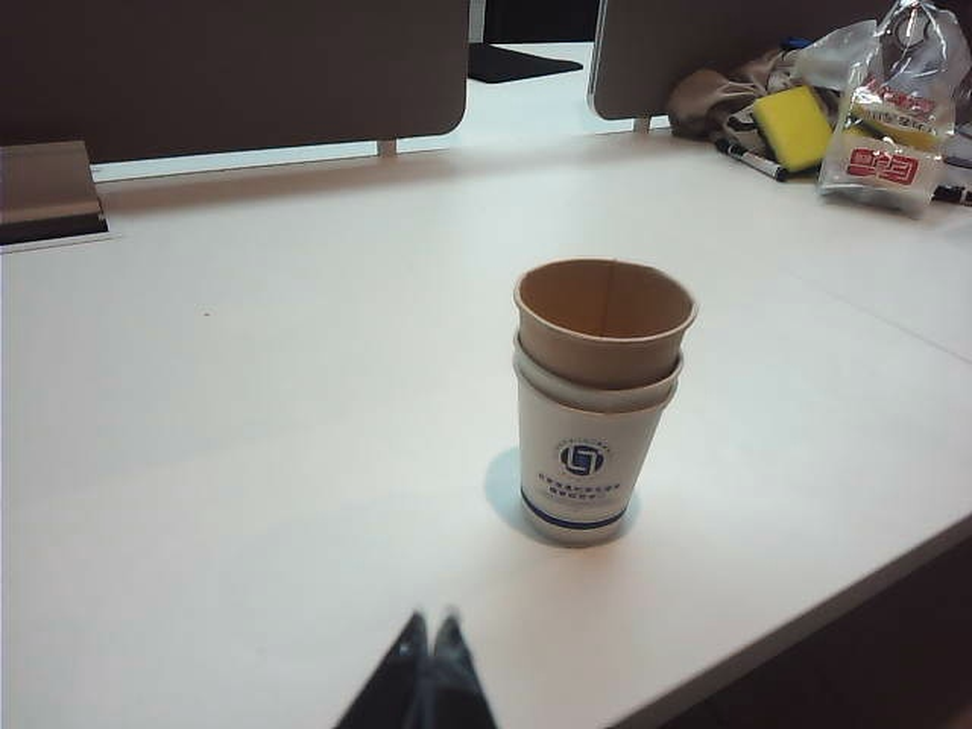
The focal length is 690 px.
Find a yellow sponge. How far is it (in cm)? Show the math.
Position in the image: (792, 120)
Endpoints: (779, 93), (811, 166)
Apparent size = √((811 - 779)² + (166 - 93)²) = 80 px
Physical size ≈ 10.5 cm
Distance from the camera = focal length · physical size / apparent size = 690 · 10.5 / 80 = 90.6 cm
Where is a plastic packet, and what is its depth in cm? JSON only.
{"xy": [896, 120], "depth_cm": 76.9}
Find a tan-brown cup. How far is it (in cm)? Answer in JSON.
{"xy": [602, 322], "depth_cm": 32.6}
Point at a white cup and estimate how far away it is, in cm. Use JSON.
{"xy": [582, 456], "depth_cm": 29.4}
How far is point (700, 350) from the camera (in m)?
0.50
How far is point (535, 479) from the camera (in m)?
0.32
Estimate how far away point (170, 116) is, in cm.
69.7
